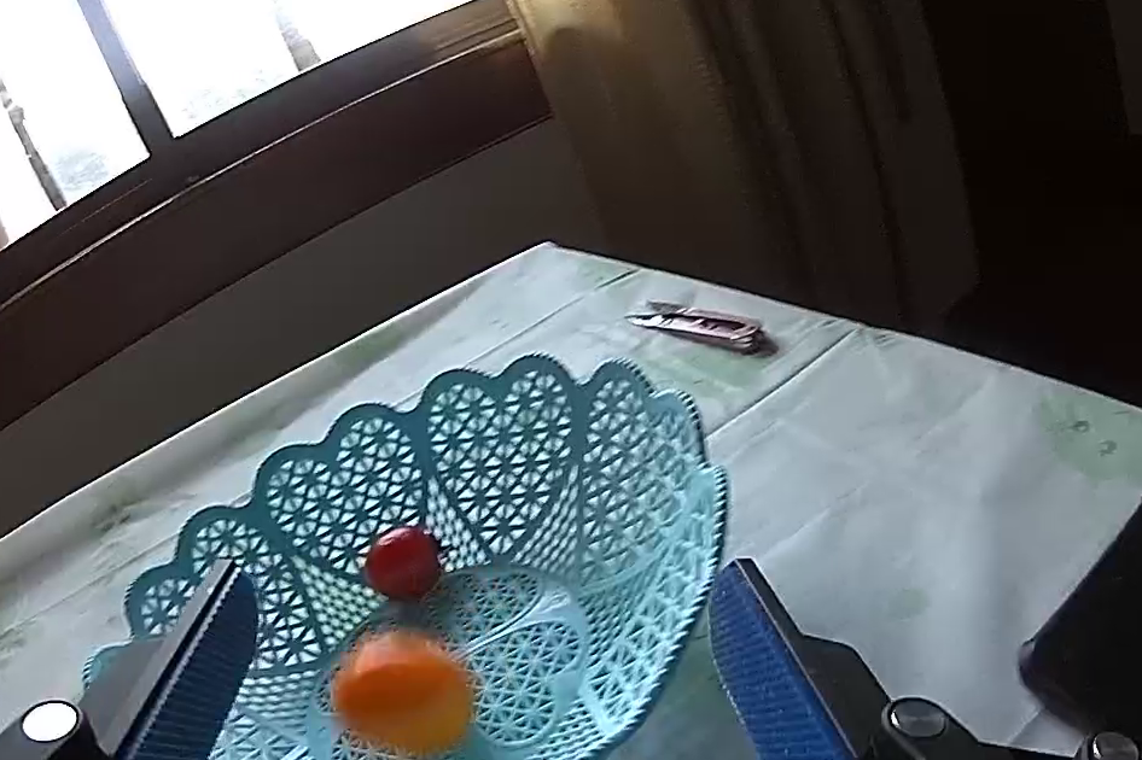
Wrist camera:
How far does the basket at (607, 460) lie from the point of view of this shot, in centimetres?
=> 24.9 cm
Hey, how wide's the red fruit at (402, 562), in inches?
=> 1.1 in
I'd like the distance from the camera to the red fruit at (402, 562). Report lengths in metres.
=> 0.262 m
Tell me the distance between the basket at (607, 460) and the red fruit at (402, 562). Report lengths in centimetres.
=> 8.2 cm
